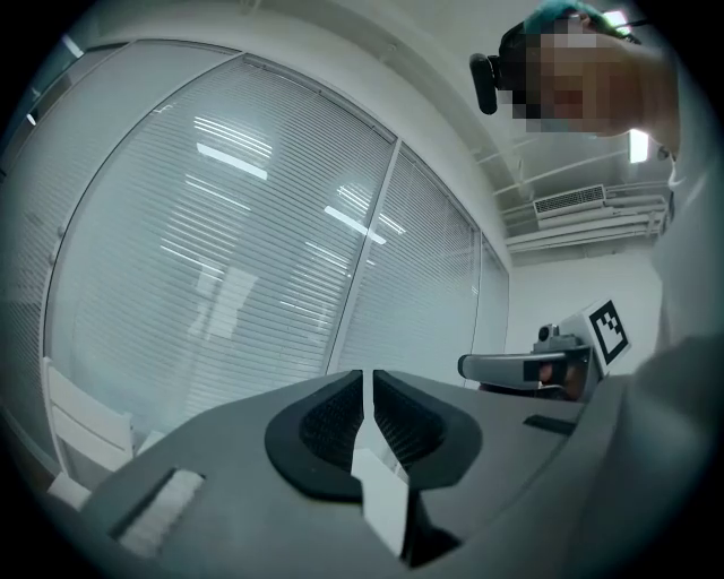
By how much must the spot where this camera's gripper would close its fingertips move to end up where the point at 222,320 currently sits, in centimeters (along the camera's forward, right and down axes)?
(29.9, -41.5, 3.9)

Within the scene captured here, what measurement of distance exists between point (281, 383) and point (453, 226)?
53.33 inches

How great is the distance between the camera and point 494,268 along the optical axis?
1554 millimetres

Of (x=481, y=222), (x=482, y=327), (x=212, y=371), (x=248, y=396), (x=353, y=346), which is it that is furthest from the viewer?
(x=481, y=222)

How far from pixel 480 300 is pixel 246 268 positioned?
156.1 cm

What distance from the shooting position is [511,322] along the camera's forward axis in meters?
1.78

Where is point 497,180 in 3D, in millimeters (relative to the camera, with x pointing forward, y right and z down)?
(1782, 1874, -1519)

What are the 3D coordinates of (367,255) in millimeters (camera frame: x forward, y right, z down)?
(665, 16, -133)

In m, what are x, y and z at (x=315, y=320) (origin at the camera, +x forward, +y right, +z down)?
(0.565, -0.164, 0.109)

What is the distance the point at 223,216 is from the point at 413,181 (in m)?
0.99

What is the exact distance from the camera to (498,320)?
152.9 cm

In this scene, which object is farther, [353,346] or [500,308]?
[500,308]

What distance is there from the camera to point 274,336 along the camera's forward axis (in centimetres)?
49.0

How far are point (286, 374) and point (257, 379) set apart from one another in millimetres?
95

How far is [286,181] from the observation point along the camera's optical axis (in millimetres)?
523

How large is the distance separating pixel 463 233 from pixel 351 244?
103.6cm

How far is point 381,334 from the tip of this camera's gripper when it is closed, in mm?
611

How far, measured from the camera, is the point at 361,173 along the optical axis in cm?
70.8

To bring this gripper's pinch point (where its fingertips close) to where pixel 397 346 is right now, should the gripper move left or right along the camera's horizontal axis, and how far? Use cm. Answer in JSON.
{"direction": "right", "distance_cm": 14.9}

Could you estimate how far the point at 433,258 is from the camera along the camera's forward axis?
0.94 meters

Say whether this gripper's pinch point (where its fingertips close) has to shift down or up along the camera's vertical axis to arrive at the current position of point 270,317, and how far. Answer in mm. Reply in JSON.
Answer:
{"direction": "down", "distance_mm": 35}

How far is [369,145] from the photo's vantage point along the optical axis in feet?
2.47

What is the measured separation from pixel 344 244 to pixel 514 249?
2.55 metres

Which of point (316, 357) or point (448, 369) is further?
point (448, 369)

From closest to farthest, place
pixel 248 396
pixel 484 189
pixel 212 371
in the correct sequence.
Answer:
1. pixel 212 371
2. pixel 248 396
3. pixel 484 189

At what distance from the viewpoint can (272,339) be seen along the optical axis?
1.591 feet

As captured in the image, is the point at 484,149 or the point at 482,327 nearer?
the point at 482,327
